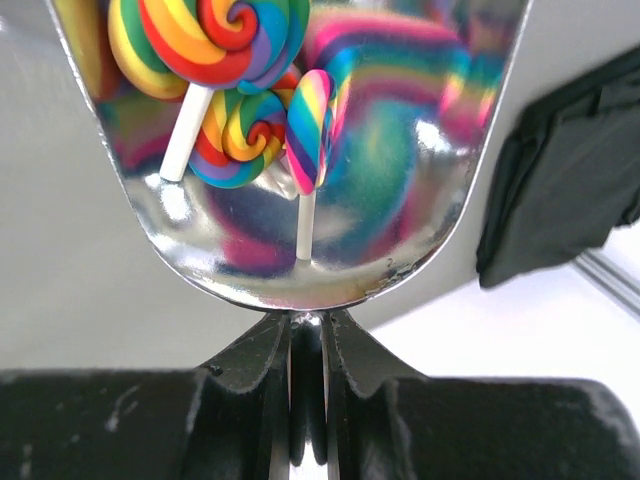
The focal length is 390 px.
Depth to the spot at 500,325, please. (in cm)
53.4cm

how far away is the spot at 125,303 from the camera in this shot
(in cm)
30.2cm

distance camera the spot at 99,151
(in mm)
222mm

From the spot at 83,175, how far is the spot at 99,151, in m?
0.018m

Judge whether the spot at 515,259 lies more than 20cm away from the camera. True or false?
True

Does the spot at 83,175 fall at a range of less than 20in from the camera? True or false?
True

